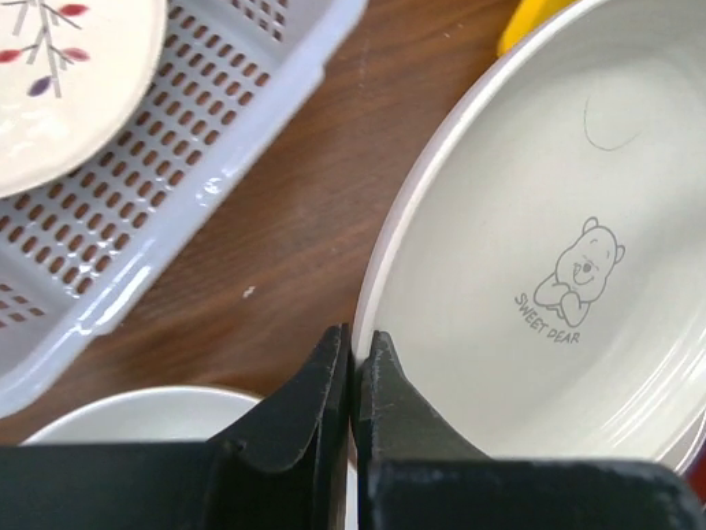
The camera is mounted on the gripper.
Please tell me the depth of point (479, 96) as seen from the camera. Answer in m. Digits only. 0.112
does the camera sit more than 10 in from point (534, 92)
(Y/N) N
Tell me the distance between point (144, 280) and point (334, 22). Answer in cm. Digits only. 13.3
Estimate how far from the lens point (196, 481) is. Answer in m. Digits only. 0.033
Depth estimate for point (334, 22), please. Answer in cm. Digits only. 22.8
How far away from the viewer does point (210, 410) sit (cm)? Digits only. 23.9
